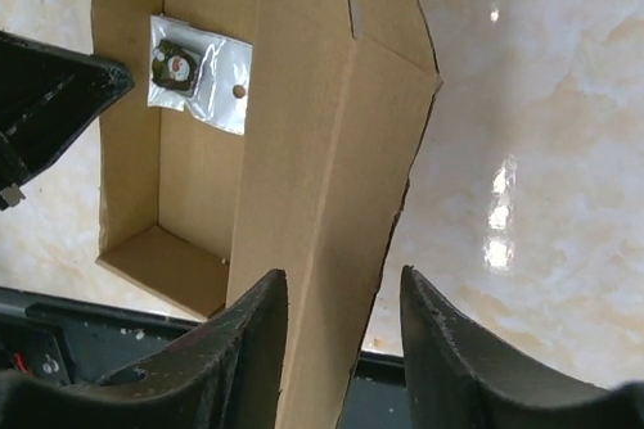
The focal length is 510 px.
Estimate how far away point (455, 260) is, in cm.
26.7
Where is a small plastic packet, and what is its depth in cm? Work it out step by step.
Location: (198, 73)
Opposite edges: (186, 109), (211, 33)
Apparent size = √((211 − 186)² + (109 − 33)²) = 80 px
Real size ≈ 4.7 cm
Depth = focal length × real size / apparent size = 510 × 4.7 / 80 = 30.0 cm
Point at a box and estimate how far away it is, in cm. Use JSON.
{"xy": [207, 208], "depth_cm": 32.4}
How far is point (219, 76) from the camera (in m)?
0.28
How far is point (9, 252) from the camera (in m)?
0.44
